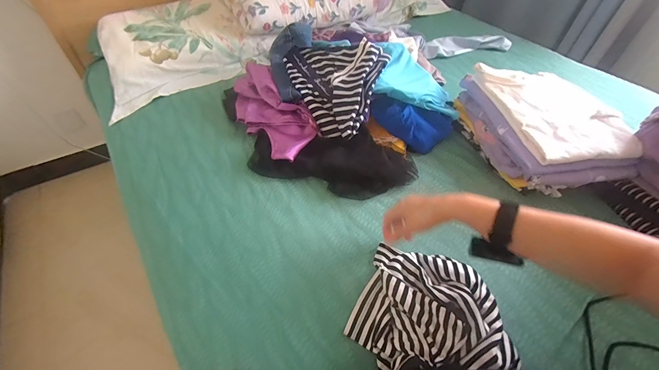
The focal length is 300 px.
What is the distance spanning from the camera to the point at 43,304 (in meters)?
1.109

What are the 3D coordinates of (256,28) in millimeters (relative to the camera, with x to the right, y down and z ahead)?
(-230, -492, 937)

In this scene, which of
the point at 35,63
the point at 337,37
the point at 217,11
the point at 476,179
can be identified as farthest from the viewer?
the point at 35,63

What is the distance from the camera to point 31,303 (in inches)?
42.38

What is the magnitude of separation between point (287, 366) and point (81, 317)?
1.252 meters

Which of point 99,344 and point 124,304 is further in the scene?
point 124,304

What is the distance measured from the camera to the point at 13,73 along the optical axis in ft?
3.664

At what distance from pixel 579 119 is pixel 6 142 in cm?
195.6

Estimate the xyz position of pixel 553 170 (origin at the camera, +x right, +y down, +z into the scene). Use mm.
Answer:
(426, -28, 569)

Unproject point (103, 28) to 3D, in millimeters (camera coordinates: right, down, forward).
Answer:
(-706, -490, 931)

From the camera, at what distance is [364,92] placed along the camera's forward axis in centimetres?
66.6

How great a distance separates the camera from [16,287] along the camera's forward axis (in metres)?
1.074

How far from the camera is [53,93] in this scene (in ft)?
4.003

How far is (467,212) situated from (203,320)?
449mm

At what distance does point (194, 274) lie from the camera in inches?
21.30

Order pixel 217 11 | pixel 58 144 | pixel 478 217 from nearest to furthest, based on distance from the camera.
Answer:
pixel 478 217, pixel 217 11, pixel 58 144

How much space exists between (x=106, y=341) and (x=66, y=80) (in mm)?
1111

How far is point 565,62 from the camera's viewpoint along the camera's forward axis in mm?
1081

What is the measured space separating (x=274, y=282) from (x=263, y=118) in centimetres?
40.6

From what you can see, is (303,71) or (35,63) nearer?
(303,71)

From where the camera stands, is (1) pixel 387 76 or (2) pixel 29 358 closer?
(1) pixel 387 76

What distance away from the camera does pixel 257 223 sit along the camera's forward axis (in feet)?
1.941

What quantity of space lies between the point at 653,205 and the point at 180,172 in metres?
0.972
